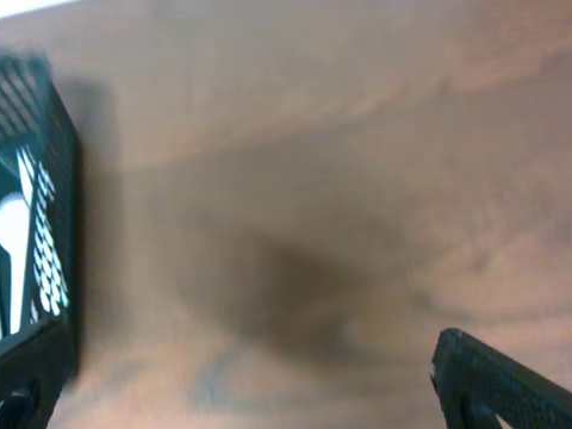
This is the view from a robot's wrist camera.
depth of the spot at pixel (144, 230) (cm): 32.9
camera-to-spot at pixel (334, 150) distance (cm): 36.9
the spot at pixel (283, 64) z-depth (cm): 43.1
